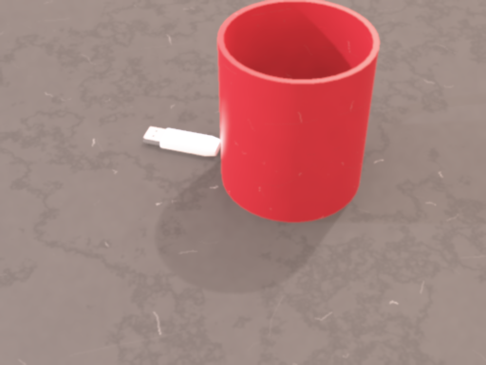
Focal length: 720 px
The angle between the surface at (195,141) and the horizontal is 2°.
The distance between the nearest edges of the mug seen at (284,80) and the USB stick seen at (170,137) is 0.7 centimeters.
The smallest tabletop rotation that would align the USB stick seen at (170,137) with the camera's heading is 73°.
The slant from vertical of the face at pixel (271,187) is 0°.
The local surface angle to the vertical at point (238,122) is 0°.
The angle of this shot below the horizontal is 42°.
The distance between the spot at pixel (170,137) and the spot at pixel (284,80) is 13.2 centimeters.
